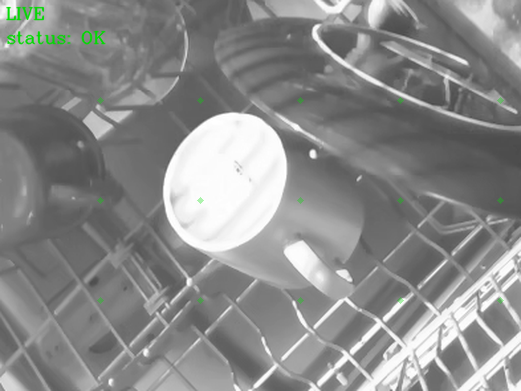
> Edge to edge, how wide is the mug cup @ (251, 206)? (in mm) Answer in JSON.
{"result_mm": 71}
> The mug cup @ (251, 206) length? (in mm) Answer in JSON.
{"result_mm": 117}
